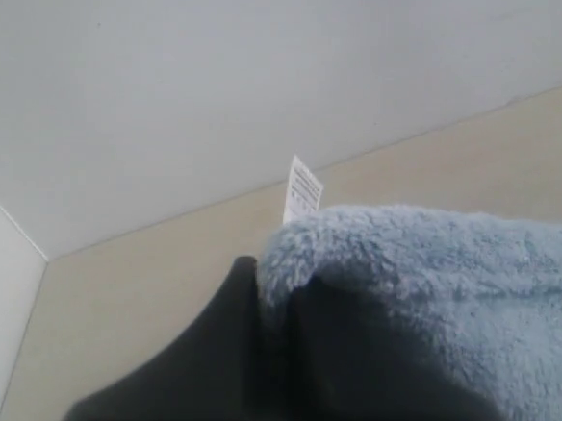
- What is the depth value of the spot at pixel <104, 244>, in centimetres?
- 83.1 centimetres
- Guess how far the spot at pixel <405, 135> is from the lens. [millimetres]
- 745 millimetres
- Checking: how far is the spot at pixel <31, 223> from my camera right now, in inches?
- 30.6 inches
